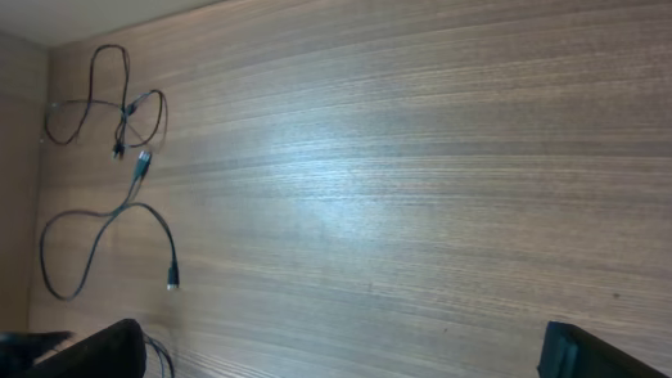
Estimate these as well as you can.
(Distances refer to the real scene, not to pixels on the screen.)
Find the distance between the point at column 234, row 124 and the point at column 333, row 116. Answer in a sentence.
=> From the point at column 234, row 124 to the point at column 333, row 116 it is 6.2 inches.
depth from camera for the point at column 234, row 124
Answer in a sentence.
=> The picture puts the point at column 234, row 124 at a depth of 22.9 inches.
Let me know how far beyond the point at column 483, row 45 the point at column 333, row 116 sits along the viewing direction. Answer in a sentence.
=> Seen from the camera, the point at column 333, row 116 lies further off than the point at column 483, row 45 by about 3.3 inches.
What is the depth value of the point at column 574, row 8? Answer in a sentence.
=> The range from the camera to the point at column 574, row 8 is 14.8 inches.
From where this photo was taken, how far away is the point at column 479, row 261? Answer in a sentence.
=> In this image, the depth of the point at column 479, row 261 is roughly 15.9 inches.
For this image, determine the depth of the point at column 131, row 343. Answer in a sentence.
=> The distance from the camera to the point at column 131, row 343 is 3.6 inches.
Determine the distance from the point at column 483, row 45 to the point at column 574, row 8. Answer in a sentence.
=> The actual distance between the point at column 483, row 45 and the point at column 574, row 8 is close to 3.4 inches.
